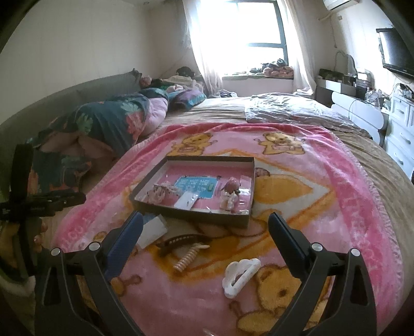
the folded quilt located at [108, 124] camera range: 57.3 cm
true distance the point at [235, 40] to the point at [211, 74]: 99.7 cm
deeper of the point at [237, 187] and the white cloud clip located at [239, 276]: the point at [237, 187]
Euclidean the white cloud clip located at [239, 276]–the folded quilt located at [108, 124]: 69.9 cm
the dark clip located at [180, 238] or the tray located at [196, 217] farther away: the tray
range to the beige spiral clip located at [188, 257]: 24.7 cm
